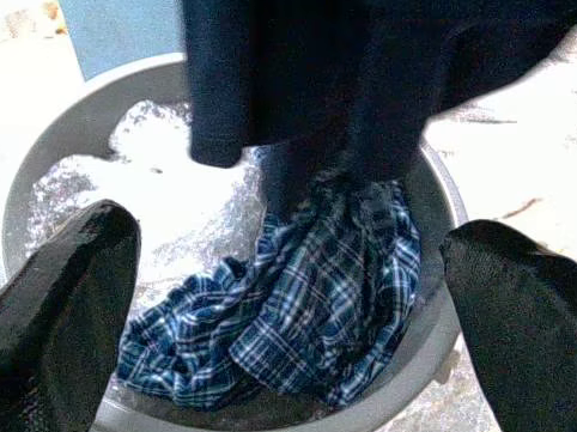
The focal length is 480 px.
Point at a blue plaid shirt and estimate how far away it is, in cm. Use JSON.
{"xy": [309, 290], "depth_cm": 32.6}
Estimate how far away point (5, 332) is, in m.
0.061
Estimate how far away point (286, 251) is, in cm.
33.2
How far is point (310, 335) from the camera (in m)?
0.327
